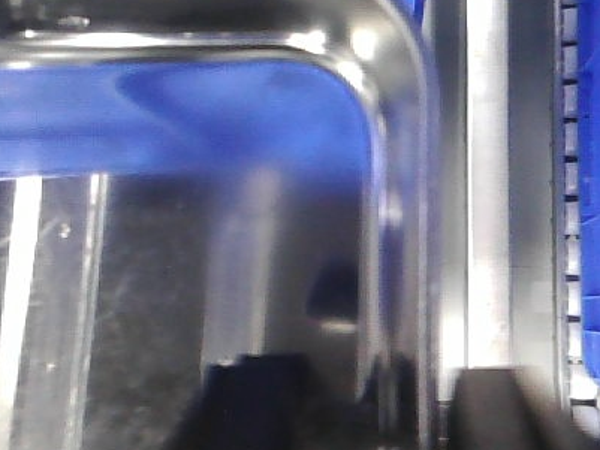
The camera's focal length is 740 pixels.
closer: point column 412, row 413 or point column 103, row 163:
point column 412, row 413
point column 337, row 437 depth from viewpoint:
0.131 metres
point column 337, row 437 → point column 340, row 219 length:
0.040 metres
point column 340, row 219 distance from lens:
0.141 metres
d(point column 112, row 277, point column 331, row 293):
0.047 metres
